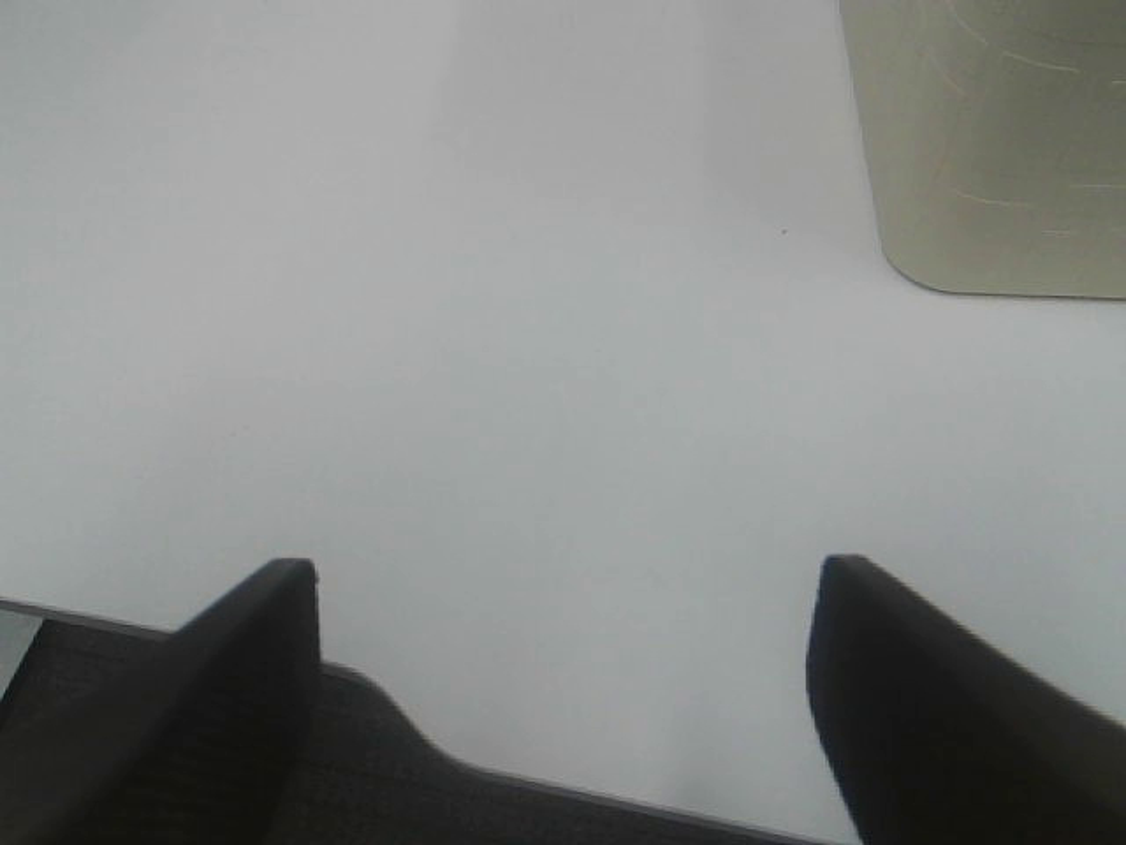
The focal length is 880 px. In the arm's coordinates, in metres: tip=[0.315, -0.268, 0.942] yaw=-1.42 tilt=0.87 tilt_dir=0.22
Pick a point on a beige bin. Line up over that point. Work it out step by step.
Beige bin: at (986, 139)
Where the gripper would land: (598, 779)
Error right in the image ≈ 0.157 m
Error up in the image ≈ 0.220 m
Image right, in the arm's axes = (cos(yaw), sin(yaw)) = (cos(-1.42), sin(-1.42)) = (0.150, -0.989)
Image up, in the arm's axes = (-sin(yaw), cos(yaw)) = (0.989, 0.150)
Move = error right · image right + error up · image up = 0.157 · (0.150, -0.989) + 0.220 · (0.989, 0.150) = (0.241, -0.122) m
New position = tip + move = (0.315, -0.268) + (0.241, -0.122) = (0.556, -0.390) m
Distance to move = √(0.241² + (-0.122)²) = 0.270 m
Lined up already (within 0.02 m)? 0.270 ≥ 0.02, so no
